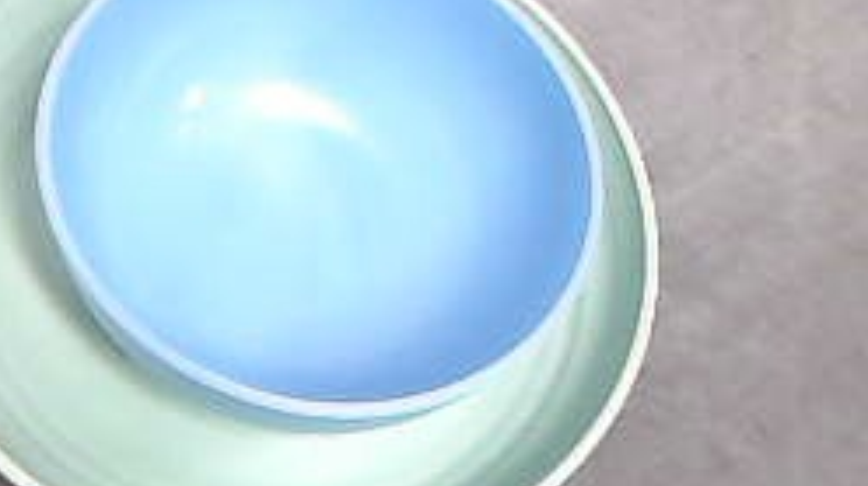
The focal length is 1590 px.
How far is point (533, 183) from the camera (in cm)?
41.2
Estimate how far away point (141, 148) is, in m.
0.417
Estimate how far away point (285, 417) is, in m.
0.357
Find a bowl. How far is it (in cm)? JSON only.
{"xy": [313, 159], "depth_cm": 43.3}
